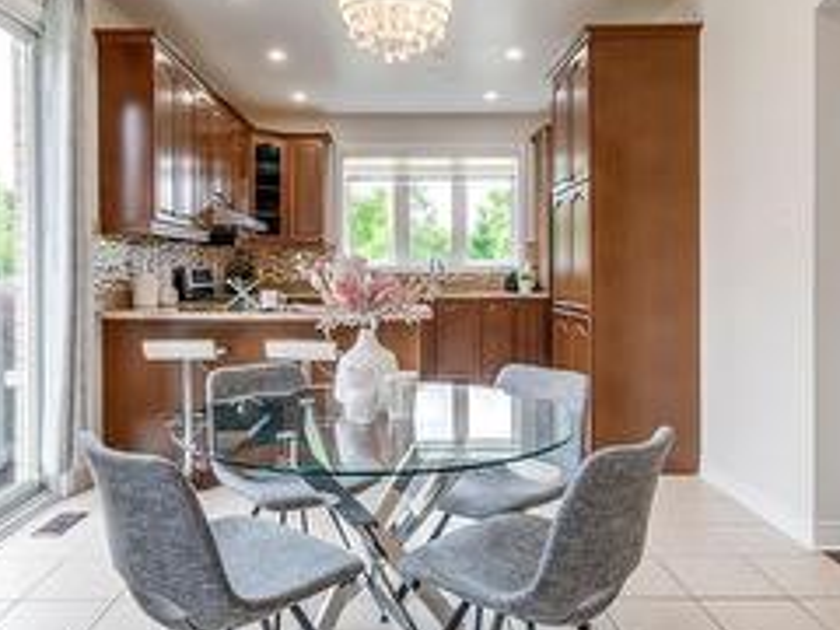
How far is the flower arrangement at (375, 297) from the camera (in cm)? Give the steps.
Edges: (312, 288), (428, 283)
True span ≈ 35.6 cm
Span in pixels = √((428 - 312)² + (288 - 283)²) = 116 px
Focal length ≈ 760 px
Distance from the camera = focal length × true span / span in pixels = 760 × 35.6 / 116 = 233.2 cm
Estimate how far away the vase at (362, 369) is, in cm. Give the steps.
Edges: (376, 331), (342, 417)
True span ≈ 28.5 cm
Span in pixels = √((376 - 342)² + (417 - 331)²) = 92 px
Distance from the camera = focal length × true span / span in pixels = 760 × 28.5 / 92 = 235.4 cm
